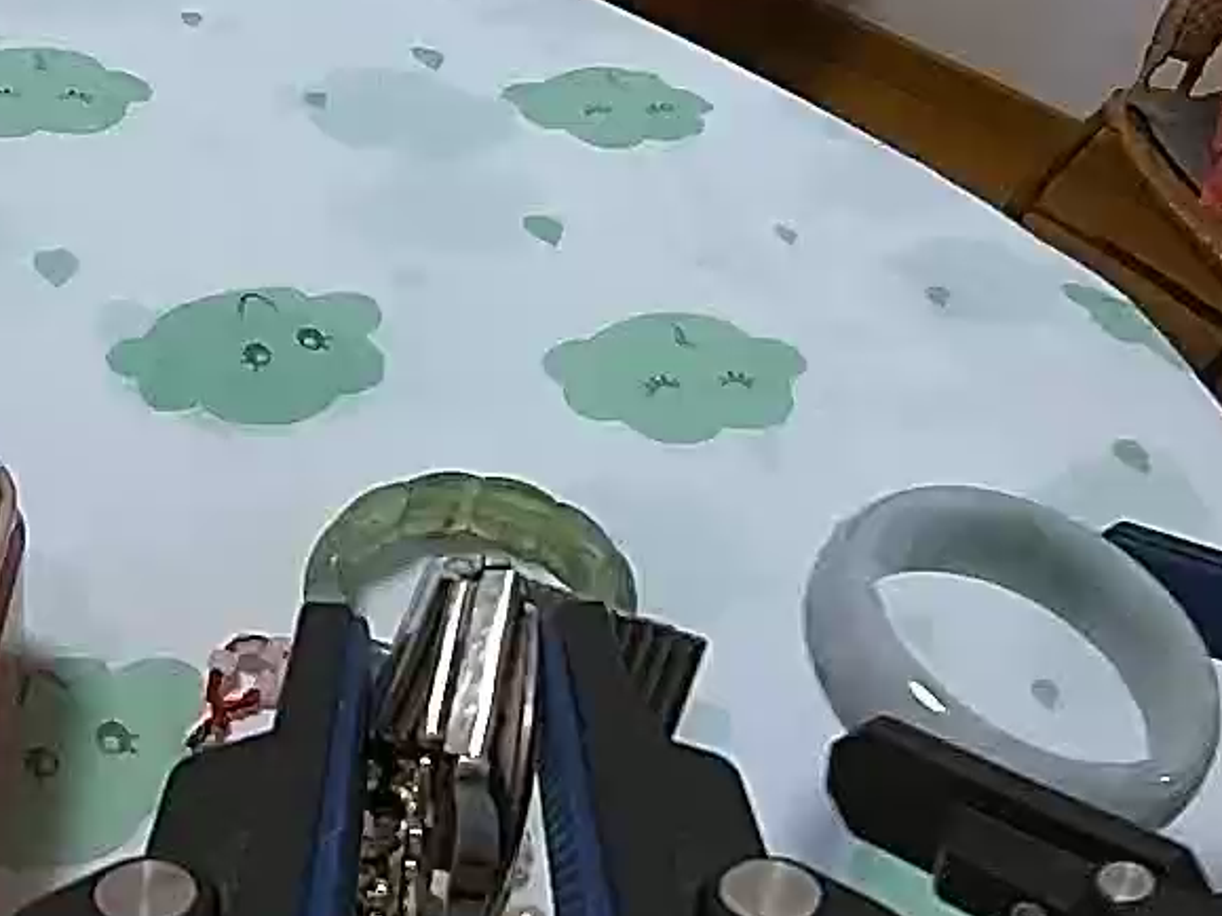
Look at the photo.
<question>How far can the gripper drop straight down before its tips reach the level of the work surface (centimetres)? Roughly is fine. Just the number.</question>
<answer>10</answer>
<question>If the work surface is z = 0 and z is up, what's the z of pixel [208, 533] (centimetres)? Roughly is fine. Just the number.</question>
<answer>0</answer>
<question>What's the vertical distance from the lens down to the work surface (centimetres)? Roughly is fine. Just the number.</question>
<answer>21</answer>
